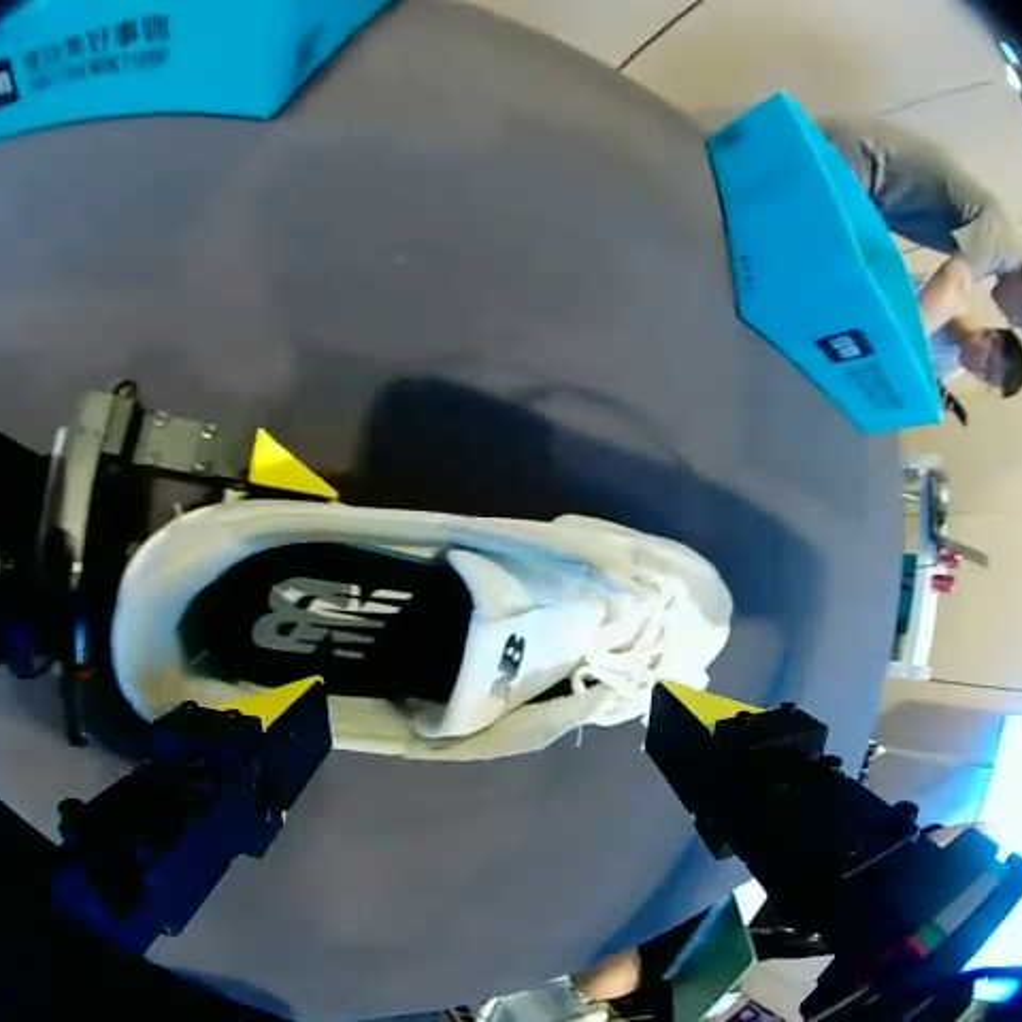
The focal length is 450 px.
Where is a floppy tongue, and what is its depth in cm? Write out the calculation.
Position in the image: (533, 622)
Edges: (499, 718), (529, 561)
Span in pixels = √((529 − 499)² + (718 − 561)²) = 160 px
Real span ≈ 4.5 cm
Depth = focal length × real span ÷ span in pixels = 450 × 4.5 ÷ 160 = 12.7 cm
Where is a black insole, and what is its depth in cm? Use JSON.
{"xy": [367, 618], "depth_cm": 16.4}
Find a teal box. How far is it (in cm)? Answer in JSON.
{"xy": [822, 277], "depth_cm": 24.8}
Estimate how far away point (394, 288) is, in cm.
20.9
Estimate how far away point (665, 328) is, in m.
0.290
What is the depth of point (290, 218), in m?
0.183
